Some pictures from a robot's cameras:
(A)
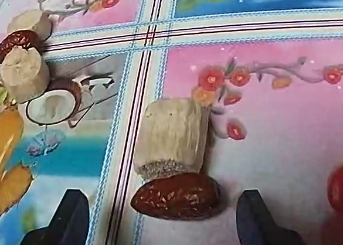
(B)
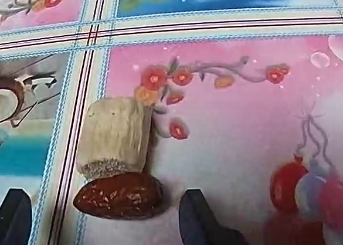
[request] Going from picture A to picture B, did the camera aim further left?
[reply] No.
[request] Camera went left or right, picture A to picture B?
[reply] Right.
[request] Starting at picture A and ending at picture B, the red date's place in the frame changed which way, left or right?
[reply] Left.
